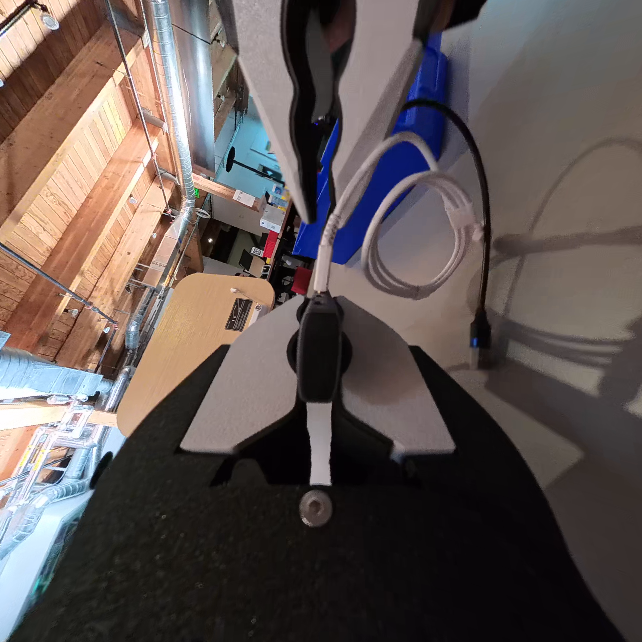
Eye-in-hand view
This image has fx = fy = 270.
Along the viewing direction, how far away is pixel (192, 120)? Roughly is fine. Don't use digits.
Answer:
four hundred seventy-three centimetres
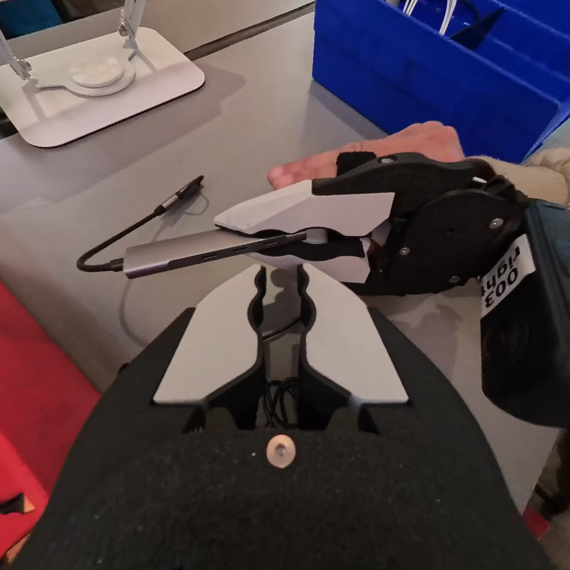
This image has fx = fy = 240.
Along the viewing direction, how far away is the grey desk at pixel (246, 123)? Roughly is fine. Don't use digits.
Answer:
thirty centimetres
